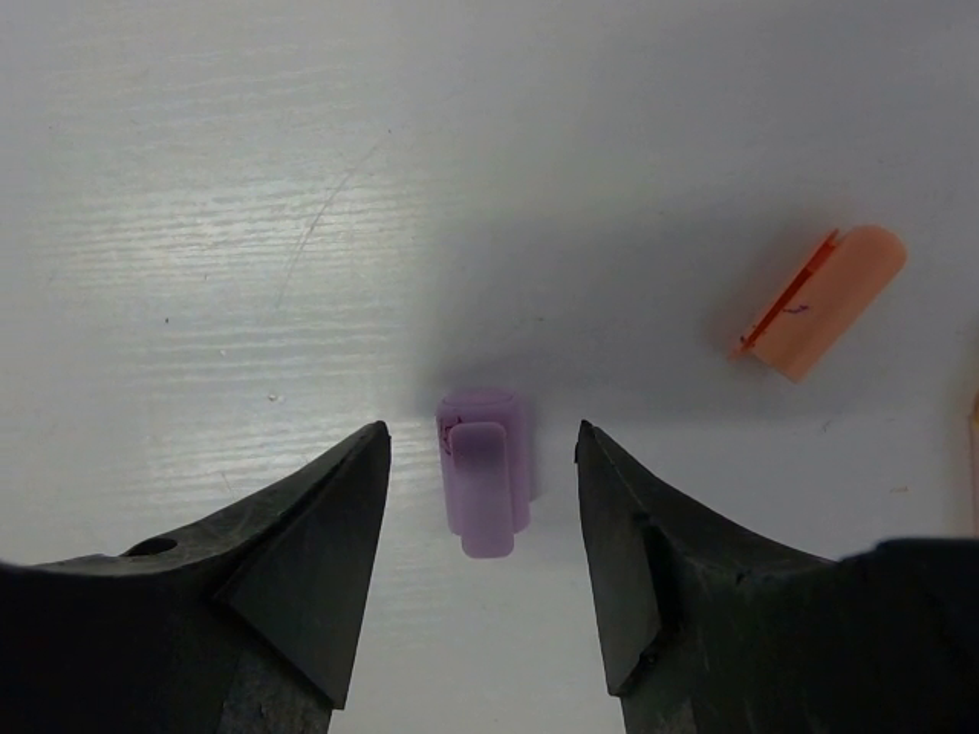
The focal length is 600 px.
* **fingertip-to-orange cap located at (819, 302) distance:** 86 mm
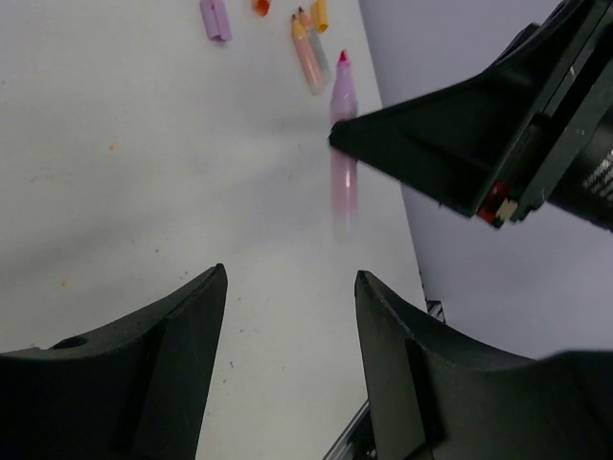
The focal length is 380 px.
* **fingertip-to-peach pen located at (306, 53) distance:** 425 mm
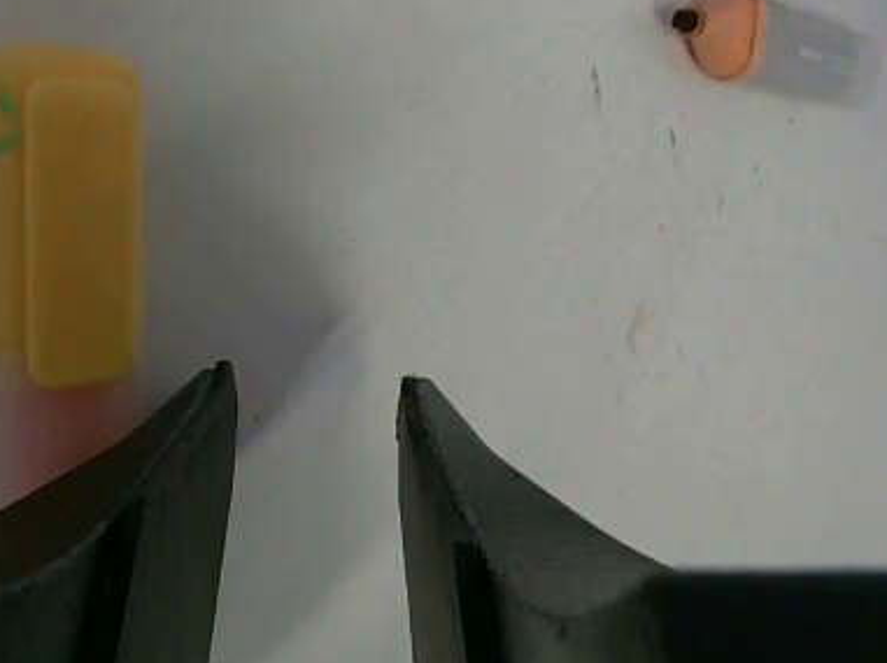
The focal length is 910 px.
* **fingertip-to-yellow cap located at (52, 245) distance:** 51 mm
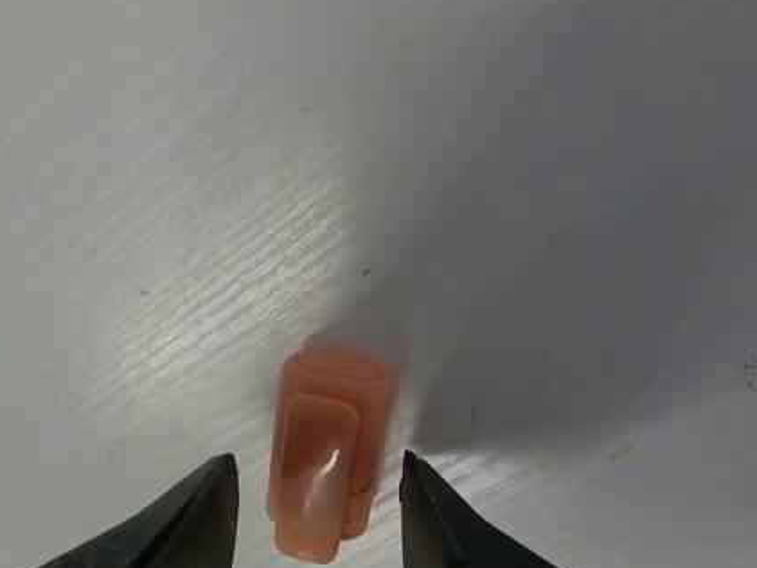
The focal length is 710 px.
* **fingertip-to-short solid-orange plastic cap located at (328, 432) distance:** 11 mm
